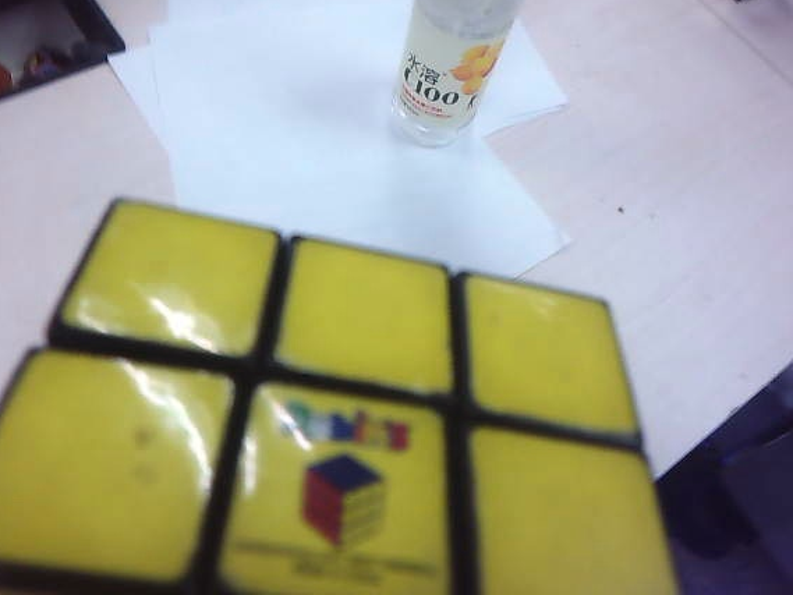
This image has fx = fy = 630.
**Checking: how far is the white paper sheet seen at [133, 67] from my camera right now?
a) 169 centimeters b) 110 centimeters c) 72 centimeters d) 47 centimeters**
d)

